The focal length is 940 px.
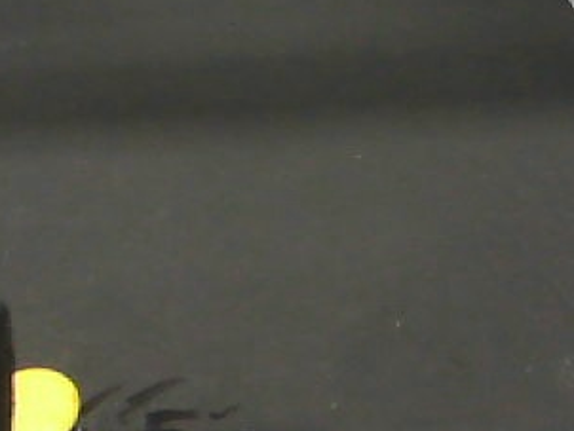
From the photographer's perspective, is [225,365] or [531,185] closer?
[225,365]

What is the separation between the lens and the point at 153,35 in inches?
28.77

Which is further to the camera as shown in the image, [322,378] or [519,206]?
[519,206]

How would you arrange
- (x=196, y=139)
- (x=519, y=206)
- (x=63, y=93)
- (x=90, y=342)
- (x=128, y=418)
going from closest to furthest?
1. (x=128, y=418)
2. (x=90, y=342)
3. (x=519, y=206)
4. (x=196, y=139)
5. (x=63, y=93)

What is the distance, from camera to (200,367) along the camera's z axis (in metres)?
0.46

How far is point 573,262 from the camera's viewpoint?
49.7cm

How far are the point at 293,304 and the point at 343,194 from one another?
0.311ft

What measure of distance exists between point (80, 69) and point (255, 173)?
19.7 centimetres

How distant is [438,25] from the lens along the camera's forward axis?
71.7 centimetres

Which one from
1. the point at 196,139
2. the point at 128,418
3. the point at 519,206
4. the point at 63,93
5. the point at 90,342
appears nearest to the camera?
the point at 128,418

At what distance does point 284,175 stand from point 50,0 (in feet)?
1.09

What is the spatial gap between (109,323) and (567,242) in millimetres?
246

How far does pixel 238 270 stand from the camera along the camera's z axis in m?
0.51

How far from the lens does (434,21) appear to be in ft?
2.37

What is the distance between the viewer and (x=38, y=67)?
0.70 meters

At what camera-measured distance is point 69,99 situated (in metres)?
0.66

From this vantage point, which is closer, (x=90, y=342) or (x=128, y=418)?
(x=128, y=418)

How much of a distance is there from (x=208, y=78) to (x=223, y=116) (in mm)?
55

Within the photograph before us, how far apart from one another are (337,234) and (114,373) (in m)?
0.14

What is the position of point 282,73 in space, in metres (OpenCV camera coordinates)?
(-0.004, -0.103, 0.675)

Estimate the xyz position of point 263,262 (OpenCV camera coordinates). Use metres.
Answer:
(-0.013, 0.026, 0.513)

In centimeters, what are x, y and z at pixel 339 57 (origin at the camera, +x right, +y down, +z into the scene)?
(3.9, -11.7, 68.7)

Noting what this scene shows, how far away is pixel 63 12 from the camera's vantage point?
0.77 metres
